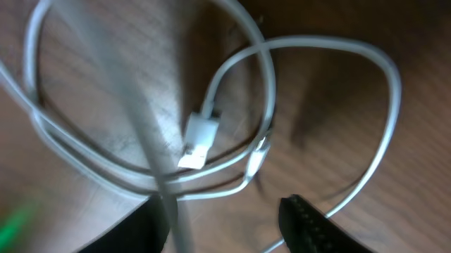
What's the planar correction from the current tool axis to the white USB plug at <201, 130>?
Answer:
1.1 centimeters to the left, 2.4 centimeters up.
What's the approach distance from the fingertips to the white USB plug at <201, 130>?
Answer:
2.4 centimeters.
